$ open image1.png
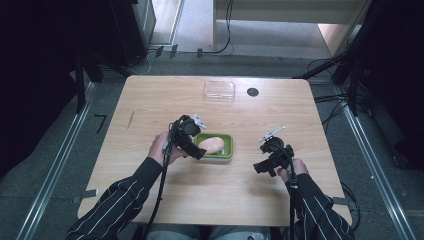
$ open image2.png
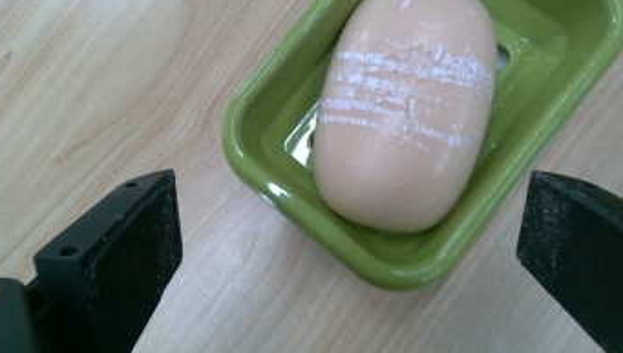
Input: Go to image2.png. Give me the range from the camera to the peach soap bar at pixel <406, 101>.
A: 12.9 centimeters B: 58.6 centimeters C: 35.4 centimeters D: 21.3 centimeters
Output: A
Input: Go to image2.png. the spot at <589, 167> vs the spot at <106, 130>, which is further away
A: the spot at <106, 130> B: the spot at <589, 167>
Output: A
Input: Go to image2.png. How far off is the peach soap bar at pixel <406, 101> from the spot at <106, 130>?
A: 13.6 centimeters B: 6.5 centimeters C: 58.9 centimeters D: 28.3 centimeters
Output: A
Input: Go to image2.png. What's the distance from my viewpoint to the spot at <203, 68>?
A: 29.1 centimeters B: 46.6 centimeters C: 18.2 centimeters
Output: C
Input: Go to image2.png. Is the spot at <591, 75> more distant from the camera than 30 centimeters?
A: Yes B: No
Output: B
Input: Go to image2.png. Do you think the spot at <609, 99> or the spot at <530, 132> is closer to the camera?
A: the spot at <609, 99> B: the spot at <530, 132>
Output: B
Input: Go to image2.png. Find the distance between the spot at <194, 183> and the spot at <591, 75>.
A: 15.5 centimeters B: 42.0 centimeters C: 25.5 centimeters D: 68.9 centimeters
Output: A
